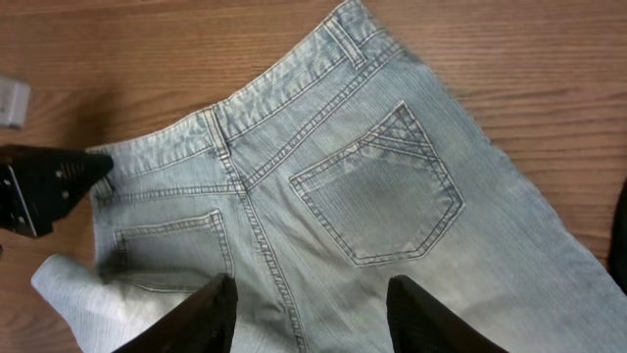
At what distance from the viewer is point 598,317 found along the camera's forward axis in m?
0.262

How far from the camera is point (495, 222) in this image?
0.284 metres

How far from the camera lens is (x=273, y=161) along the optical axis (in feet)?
1.064

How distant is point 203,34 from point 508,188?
1.088 ft

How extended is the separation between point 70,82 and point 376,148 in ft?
1.188

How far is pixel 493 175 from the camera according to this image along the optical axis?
28.1cm

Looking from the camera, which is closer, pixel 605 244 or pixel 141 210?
pixel 605 244

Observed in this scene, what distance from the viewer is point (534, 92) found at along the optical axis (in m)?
0.269

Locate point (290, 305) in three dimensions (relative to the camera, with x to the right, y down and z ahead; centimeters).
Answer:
(-2.1, 13.6, 33.2)

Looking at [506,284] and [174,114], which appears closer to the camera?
[506,284]

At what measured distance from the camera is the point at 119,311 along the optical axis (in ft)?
0.953

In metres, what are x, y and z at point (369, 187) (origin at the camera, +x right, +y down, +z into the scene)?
(0.057, 0.012, 0.306)

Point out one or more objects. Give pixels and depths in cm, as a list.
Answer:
- back pocket (381, 205): 30.5 cm

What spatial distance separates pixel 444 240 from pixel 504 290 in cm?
6.8

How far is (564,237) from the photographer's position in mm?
272

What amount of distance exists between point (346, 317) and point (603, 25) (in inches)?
13.29

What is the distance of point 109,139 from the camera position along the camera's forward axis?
36.5 centimetres
